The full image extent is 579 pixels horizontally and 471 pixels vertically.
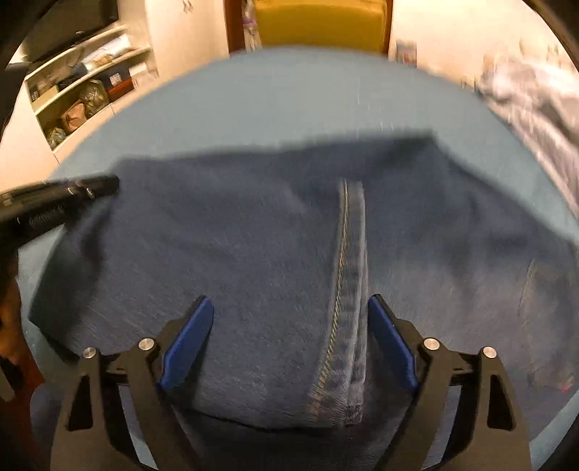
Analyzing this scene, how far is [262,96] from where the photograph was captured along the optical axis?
342 mm

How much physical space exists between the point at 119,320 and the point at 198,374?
6.7cm

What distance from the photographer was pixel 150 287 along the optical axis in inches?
4.74

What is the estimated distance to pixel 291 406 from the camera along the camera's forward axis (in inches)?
3.22

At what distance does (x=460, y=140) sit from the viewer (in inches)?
10.70

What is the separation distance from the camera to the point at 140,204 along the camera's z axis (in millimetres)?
161

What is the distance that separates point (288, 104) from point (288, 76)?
0.216m

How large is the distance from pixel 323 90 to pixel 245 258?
1.282 ft

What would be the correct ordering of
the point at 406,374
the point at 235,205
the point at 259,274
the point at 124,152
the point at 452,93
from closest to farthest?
the point at 406,374 < the point at 259,274 < the point at 235,205 < the point at 124,152 < the point at 452,93

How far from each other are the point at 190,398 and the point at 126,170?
0.753 ft

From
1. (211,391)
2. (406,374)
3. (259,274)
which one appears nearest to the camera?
(406,374)

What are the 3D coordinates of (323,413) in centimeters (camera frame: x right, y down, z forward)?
(1.4, 7.6, 7.8)

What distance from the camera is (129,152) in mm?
261

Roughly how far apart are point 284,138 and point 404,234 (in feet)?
0.592

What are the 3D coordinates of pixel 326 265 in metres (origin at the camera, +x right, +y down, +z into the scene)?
(0.019, 0.013, 0.125)

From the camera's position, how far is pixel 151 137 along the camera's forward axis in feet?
0.922

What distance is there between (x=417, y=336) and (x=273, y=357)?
0.066m

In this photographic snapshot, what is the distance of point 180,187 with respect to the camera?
0.165 m

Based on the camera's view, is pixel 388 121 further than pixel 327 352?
Yes

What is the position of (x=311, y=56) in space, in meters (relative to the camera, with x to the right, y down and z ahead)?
(0.074, -0.747, 0.678)

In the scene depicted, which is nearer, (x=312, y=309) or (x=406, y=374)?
(x=406, y=374)

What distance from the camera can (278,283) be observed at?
0.121m
